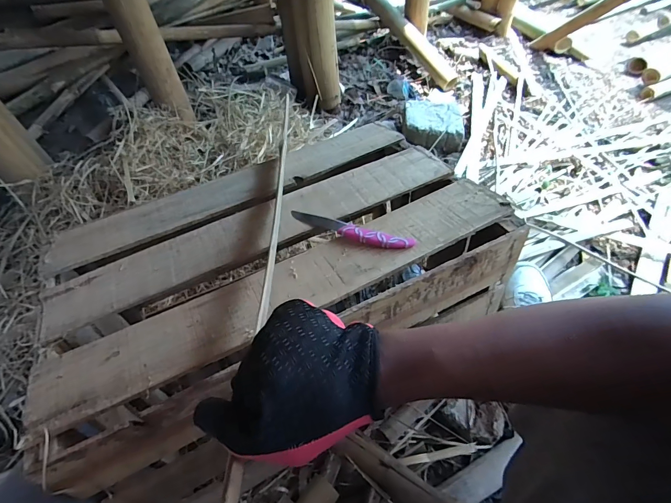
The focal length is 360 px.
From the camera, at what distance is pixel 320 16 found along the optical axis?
3.699ft

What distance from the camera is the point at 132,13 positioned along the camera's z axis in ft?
3.00

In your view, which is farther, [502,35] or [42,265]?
[502,35]

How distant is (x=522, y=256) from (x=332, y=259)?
645 millimetres

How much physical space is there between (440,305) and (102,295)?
1.420 feet

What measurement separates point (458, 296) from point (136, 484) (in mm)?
460

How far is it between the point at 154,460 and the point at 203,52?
65.62 inches

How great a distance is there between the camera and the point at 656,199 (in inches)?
41.10

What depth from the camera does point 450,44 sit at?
163.0cm

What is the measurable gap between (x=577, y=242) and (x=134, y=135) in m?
1.20

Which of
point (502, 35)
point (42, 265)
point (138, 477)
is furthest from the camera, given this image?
point (502, 35)

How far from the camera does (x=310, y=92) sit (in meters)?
1.36

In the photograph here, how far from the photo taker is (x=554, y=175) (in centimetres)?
113.5

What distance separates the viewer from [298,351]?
239 mm

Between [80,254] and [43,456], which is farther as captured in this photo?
[80,254]

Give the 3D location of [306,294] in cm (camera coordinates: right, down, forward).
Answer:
(-3.3, 5.0, 41.8)

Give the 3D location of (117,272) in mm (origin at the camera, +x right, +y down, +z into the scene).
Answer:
(-287, 28, 476)

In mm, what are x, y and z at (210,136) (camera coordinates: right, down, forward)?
(-385, -354, 1109)

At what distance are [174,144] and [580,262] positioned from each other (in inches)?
45.64

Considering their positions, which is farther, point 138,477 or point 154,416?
point 138,477

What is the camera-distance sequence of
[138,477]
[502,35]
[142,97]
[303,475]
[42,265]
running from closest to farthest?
1. [138,477]
2. [42,265]
3. [303,475]
4. [142,97]
5. [502,35]

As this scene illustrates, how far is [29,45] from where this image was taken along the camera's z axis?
101.2 cm

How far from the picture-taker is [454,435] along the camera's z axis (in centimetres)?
67.0
